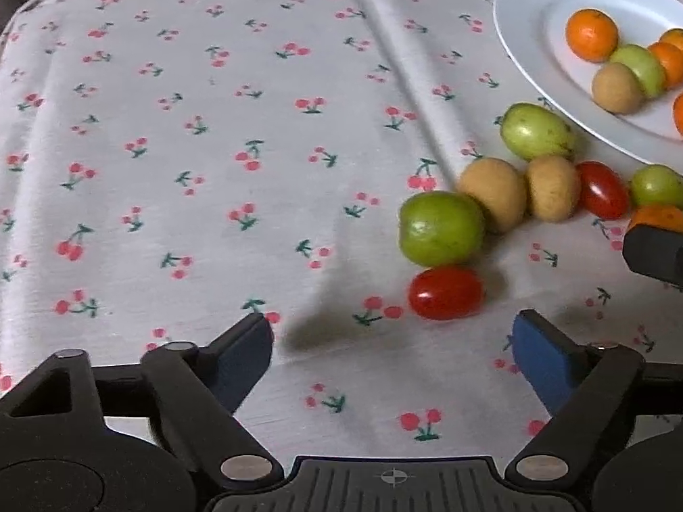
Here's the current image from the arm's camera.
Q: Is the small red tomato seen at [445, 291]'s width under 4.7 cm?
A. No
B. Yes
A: B. Yes
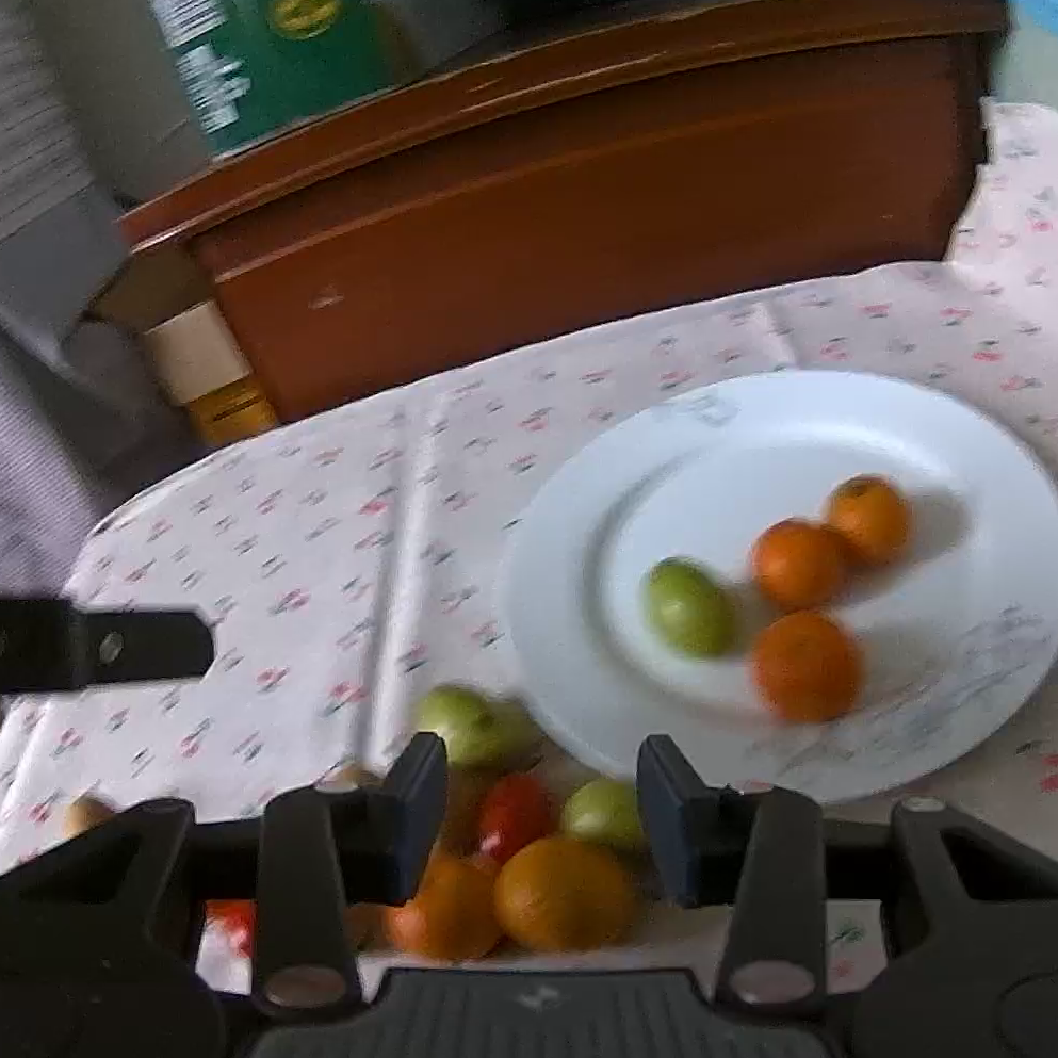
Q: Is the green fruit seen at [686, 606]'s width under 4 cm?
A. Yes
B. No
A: A. Yes
